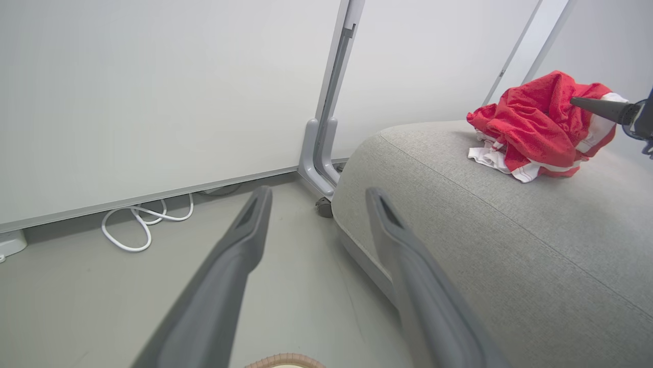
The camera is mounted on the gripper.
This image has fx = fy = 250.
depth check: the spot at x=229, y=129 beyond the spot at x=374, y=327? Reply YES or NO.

YES

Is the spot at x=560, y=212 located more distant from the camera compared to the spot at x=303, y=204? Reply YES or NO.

NO

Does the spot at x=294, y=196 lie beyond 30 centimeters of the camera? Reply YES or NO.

YES

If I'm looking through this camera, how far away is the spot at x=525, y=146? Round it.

~36 centimeters

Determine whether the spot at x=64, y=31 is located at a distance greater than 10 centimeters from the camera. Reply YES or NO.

YES

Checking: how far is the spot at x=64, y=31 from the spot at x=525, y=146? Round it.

~70 centimeters

